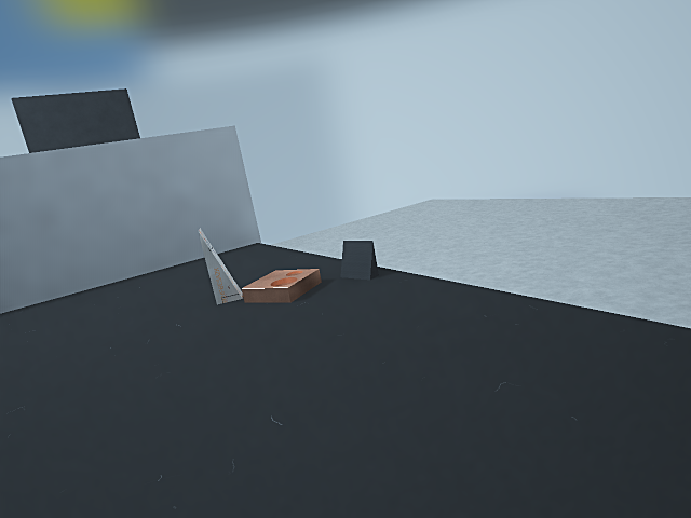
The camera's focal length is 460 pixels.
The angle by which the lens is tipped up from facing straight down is 77°.
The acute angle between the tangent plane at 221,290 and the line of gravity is 0°.
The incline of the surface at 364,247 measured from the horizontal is 69°.
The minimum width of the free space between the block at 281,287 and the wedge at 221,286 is 0.020 meters.
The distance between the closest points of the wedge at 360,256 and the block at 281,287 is 0.036 meters.
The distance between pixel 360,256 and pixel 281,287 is 0.155 meters.
